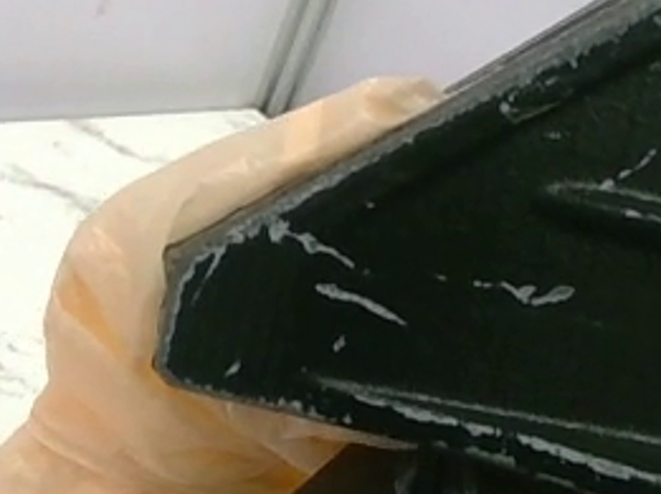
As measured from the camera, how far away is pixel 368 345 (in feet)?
0.281

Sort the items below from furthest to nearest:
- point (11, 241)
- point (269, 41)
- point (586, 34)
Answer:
point (269, 41), point (11, 241), point (586, 34)

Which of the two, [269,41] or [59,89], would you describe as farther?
[269,41]

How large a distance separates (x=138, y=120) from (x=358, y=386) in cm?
75.8

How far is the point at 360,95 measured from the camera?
89 millimetres

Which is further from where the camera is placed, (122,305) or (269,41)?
(269,41)

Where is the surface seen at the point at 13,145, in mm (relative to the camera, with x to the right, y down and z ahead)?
(-216, -70, 716)

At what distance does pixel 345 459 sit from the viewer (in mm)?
101

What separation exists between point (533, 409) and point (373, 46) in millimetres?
835

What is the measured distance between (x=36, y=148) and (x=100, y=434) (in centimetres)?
63.9

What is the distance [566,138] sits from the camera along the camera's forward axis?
0.079 m

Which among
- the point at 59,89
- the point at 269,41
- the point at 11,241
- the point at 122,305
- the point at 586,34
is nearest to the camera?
the point at 586,34

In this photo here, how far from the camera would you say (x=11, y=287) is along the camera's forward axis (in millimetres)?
581

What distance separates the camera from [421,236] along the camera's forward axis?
82mm

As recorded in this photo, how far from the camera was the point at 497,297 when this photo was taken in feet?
0.270

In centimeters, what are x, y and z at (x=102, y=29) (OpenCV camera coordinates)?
(-17.0, -16.4, 77.6)

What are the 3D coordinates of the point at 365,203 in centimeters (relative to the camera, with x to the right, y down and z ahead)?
(0.3, -0.4, 8.2)

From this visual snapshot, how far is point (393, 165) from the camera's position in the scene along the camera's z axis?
80 mm

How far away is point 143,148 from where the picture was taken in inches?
30.85

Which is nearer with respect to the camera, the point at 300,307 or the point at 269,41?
the point at 300,307

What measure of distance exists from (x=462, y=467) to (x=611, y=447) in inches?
0.67
